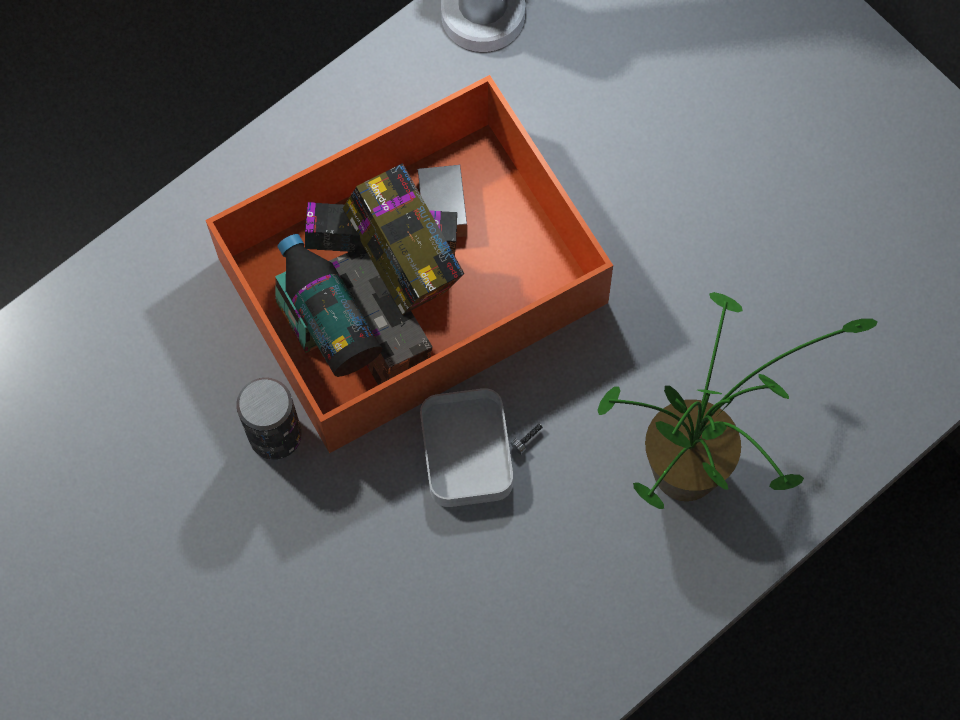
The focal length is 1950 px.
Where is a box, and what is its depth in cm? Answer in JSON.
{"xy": [444, 192], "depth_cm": 247.5}
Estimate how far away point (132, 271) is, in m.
2.49
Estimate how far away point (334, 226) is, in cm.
236.4
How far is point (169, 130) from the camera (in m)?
3.58
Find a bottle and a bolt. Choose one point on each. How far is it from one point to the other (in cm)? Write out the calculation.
Bottle: at (327, 309), depth ≈ 230.9 cm
Bolt: at (520, 444), depth ≈ 238.0 cm
Difference in the image plane ≈ 28.2 cm
Depth difference = 238.0 − 230.9 = 7.1 cm
Distance = √(difference in the image plane² + depth difference²) = √(28.2² + 7.1²) = 29.1 cm
